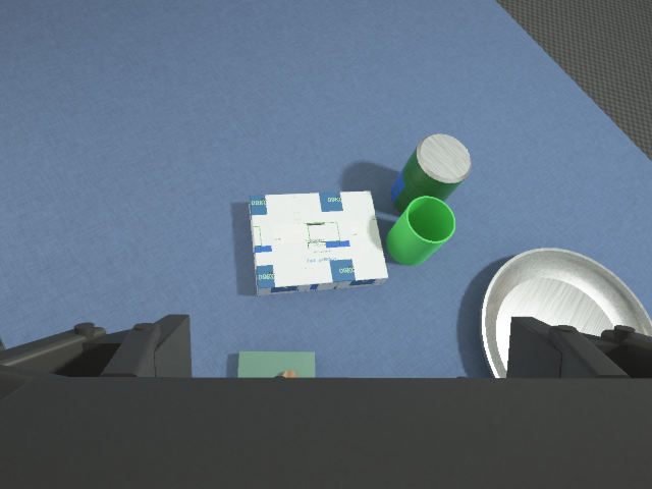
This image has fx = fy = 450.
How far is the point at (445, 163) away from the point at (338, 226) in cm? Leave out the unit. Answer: 15.5
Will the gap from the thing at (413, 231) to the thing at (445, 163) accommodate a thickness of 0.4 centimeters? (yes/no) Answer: yes
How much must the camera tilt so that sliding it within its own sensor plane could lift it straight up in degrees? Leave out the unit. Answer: 65
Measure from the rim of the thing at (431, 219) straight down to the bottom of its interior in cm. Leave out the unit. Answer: 7.8
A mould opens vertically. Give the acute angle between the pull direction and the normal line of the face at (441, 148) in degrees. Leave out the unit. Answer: 0
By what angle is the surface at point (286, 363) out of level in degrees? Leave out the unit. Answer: 0
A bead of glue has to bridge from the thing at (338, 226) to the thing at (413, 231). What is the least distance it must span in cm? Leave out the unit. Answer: 1.9
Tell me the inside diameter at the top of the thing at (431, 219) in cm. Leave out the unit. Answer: 6.0
